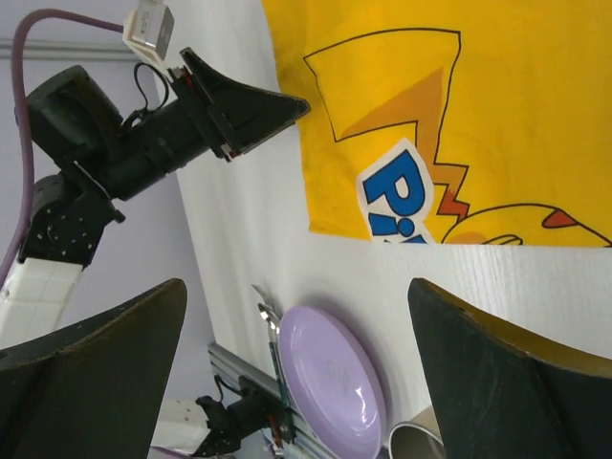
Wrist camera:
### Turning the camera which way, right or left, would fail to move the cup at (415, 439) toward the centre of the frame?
left

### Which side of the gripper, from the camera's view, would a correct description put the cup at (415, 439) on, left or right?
right

